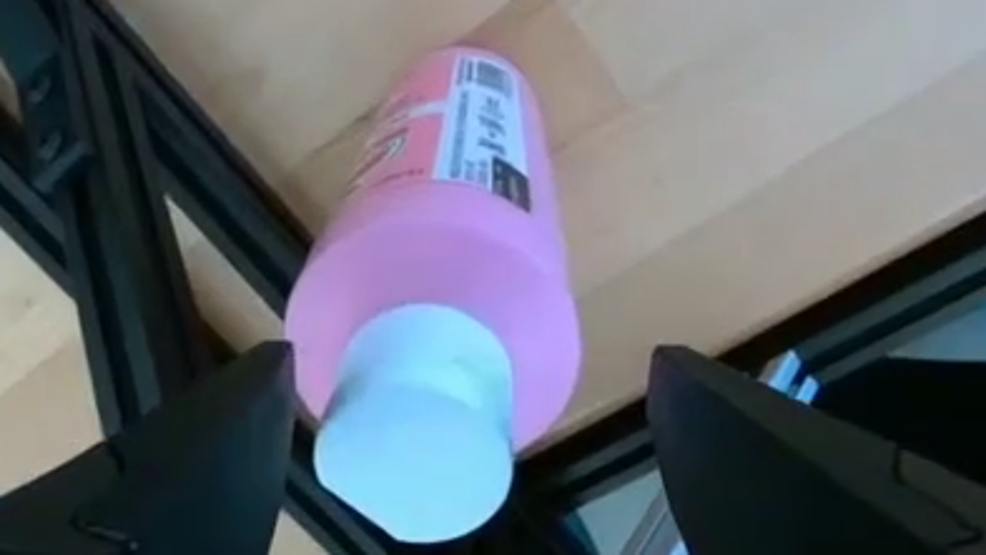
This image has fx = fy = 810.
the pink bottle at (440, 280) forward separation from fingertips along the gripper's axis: 1.9 cm
